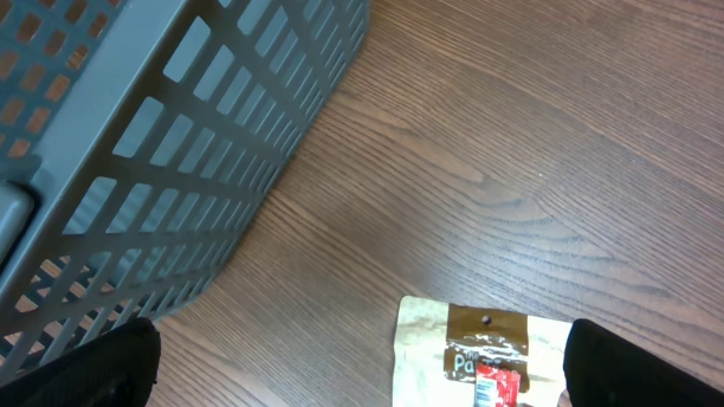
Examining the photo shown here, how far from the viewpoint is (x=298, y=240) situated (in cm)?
37.8

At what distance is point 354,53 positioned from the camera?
0.366 metres

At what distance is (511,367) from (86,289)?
307 millimetres

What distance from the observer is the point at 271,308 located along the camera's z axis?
37.6 cm

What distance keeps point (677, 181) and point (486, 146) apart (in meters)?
0.169

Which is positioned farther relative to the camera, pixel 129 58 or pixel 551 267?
pixel 551 267

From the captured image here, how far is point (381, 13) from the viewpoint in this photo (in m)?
0.392

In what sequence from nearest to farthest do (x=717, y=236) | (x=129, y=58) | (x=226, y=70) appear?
(x=129, y=58) → (x=226, y=70) → (x=717, y=236)

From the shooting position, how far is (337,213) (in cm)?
37.6

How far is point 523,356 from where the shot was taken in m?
0.323

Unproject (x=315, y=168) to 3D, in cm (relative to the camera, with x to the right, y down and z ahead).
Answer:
(-4.7, -3.5, 38.3)

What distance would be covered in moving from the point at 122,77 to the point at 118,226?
0.081 m

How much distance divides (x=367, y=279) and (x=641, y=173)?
0.269 meters

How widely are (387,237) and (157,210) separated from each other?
8.61 inches

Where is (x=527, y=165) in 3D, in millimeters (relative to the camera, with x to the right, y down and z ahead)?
(154, -36, 361)

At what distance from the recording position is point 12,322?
13.6cm

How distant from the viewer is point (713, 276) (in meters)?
0.333

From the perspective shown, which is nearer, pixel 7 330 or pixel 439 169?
pixel 7 330

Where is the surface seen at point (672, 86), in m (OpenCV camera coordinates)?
(0.285, -0.107, 0.353)

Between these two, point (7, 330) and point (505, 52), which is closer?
point (7, 330)

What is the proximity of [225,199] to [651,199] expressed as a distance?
0.363 meters

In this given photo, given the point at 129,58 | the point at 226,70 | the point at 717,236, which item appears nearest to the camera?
the point at 129,58

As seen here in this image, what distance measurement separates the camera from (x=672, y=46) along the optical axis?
0.356 m
